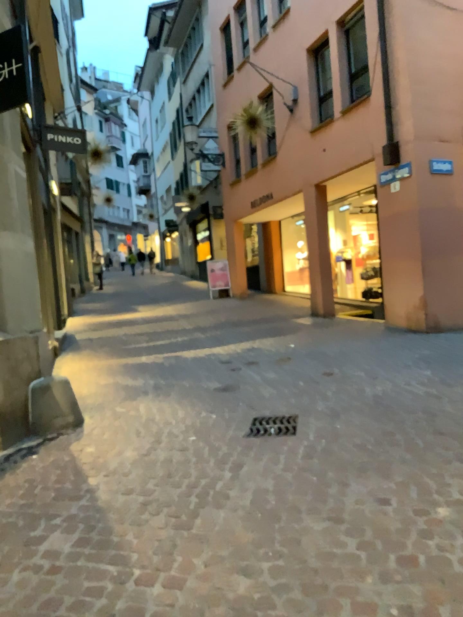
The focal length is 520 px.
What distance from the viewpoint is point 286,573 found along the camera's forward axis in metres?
2.07

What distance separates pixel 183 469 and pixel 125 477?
350mm

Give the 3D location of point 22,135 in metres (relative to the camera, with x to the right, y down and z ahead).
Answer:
(-1.74, -1.39, 4.32)

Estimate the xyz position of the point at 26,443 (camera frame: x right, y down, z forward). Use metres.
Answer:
(-1.48, 1.03, 3.76)

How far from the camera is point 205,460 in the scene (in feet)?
10.9

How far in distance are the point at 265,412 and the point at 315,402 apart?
1.56 feet

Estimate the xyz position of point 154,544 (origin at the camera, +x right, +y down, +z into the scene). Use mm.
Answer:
(-350, 1118, 2381)

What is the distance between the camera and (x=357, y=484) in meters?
2.79

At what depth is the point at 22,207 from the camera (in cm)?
436

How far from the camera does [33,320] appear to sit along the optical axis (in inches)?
172

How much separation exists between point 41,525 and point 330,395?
2719 mm

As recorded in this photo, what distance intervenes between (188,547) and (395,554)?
899 mm

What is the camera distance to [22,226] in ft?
14.2

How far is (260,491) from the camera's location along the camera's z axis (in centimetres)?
282

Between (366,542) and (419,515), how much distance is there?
34cm

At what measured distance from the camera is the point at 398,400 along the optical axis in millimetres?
4234

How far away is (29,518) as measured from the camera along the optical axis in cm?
272
